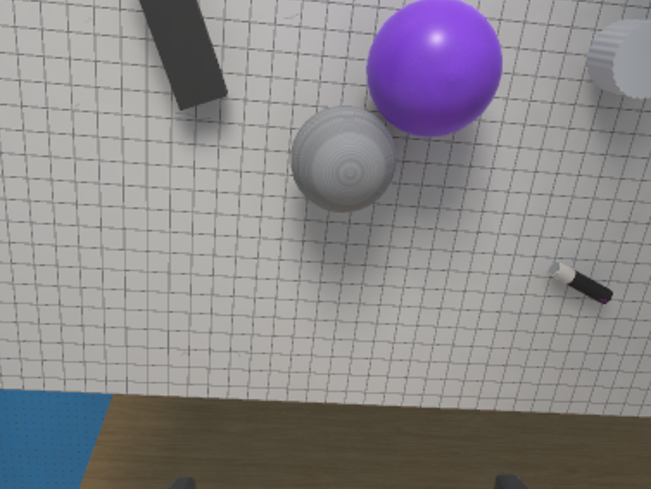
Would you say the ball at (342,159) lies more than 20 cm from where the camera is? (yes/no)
yes
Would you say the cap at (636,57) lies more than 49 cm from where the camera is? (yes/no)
no
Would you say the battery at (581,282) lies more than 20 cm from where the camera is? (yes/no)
yes
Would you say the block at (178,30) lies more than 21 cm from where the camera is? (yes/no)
yes
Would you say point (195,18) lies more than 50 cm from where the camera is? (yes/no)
no
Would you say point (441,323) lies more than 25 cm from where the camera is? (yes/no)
yes
